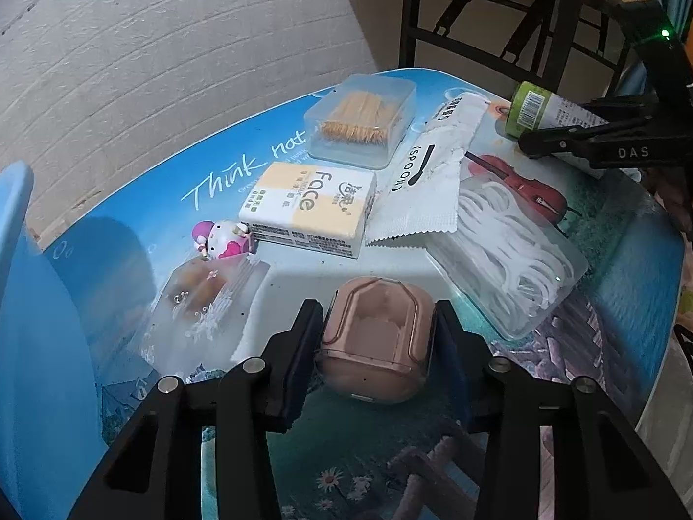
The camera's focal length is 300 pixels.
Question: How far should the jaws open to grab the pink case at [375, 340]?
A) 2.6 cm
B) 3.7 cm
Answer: B

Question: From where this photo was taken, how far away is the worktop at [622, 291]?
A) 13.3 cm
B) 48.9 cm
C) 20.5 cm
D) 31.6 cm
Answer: A

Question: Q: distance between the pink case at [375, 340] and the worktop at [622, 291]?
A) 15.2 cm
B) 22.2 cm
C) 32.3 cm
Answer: A

